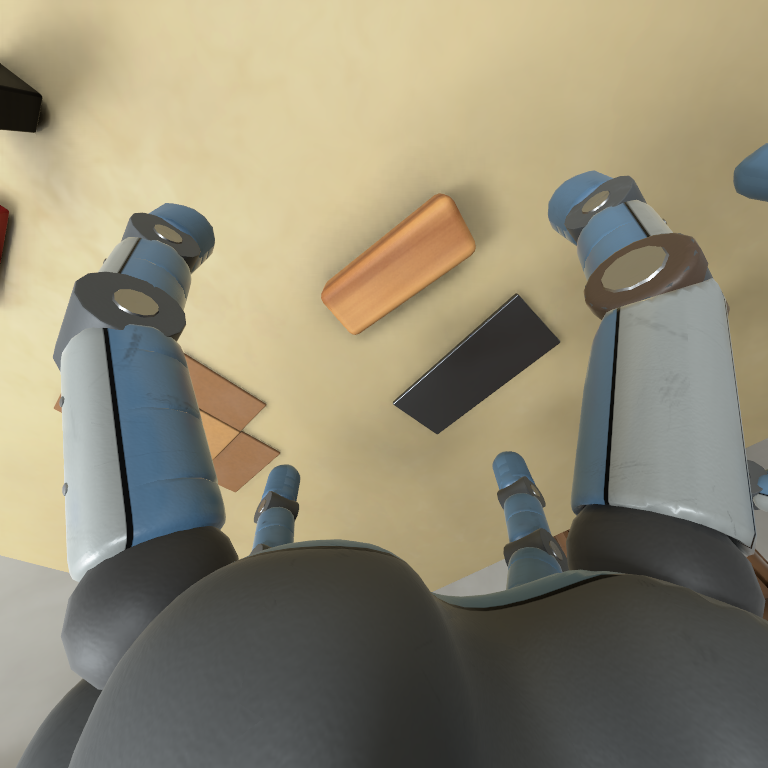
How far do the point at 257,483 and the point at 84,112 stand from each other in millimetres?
421

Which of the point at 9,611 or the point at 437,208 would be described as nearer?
the point at 437,208

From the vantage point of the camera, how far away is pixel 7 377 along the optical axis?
1.140ft

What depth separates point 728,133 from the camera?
0.767 feet

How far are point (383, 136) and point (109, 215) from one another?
0.768 feet

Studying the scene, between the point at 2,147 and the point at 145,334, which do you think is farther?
the point at 2,147

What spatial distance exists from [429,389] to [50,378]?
16.93 inches

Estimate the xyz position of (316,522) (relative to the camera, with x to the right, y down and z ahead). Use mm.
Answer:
(-115, 236, 527)

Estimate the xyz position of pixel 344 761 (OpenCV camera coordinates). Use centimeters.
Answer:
(-0.3, 2.6, 2.1)

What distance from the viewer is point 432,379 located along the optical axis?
1.157 ft

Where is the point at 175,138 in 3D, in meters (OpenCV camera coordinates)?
(-0.155, -0.182, 0.230)

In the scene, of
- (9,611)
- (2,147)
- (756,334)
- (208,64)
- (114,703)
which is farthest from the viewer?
(9,611)

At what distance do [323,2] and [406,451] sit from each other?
0.413 metres

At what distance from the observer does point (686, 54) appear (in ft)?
0.686

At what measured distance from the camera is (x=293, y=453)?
428mm

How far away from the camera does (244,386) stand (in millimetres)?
361

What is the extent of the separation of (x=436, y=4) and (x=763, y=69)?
0.231 m

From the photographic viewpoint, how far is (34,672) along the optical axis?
1291 millimetres

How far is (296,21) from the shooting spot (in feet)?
0.647

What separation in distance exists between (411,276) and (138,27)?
23.4cm

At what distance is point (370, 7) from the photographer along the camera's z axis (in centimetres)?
19.4

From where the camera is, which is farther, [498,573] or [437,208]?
[498,573]

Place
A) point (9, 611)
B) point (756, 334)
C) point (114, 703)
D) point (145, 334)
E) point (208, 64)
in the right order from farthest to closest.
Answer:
1. point (9, 611)
2. point (756, 334)
3. point (208, 64)
4. point (145, 334)
5. point (114, 703)
